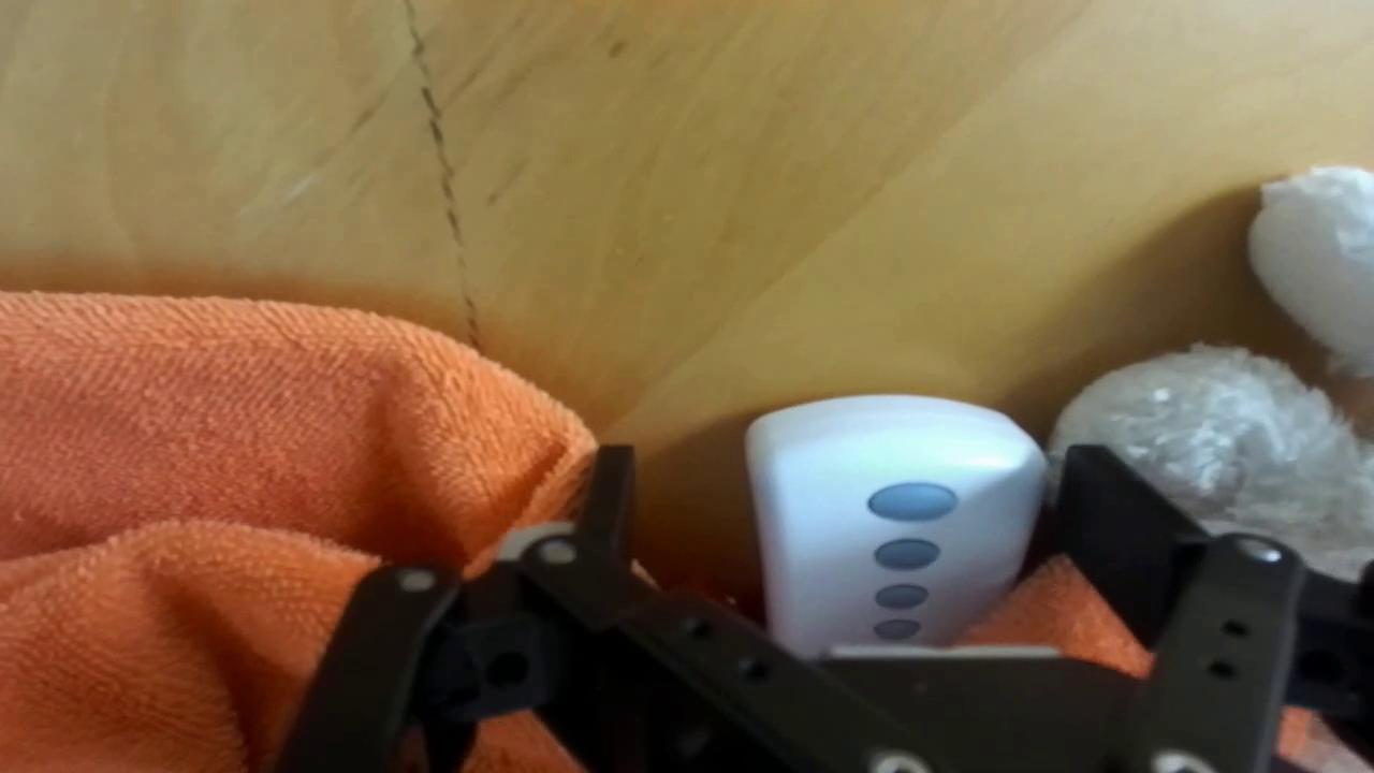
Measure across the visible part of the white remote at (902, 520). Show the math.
Real size ≈ 5.7 cm
Opposite edges: (758, 533), (1039, 508)
Size in pixels = √((1039 - 758)² + (533 - 508)²) = 282 px
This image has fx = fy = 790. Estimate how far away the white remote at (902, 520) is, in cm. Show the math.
Depth = focal length · real size / size in pixels = 790 · 5.7 / 282 = 16.0 cm
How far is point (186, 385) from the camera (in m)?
0.15
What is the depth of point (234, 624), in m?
0.13
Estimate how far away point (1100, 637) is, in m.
0.15
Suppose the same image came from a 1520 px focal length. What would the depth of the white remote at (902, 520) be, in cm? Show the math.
Depth = focal length · real size / size in pixels = 1520 · 5.7 / 282 = 30.7 cm
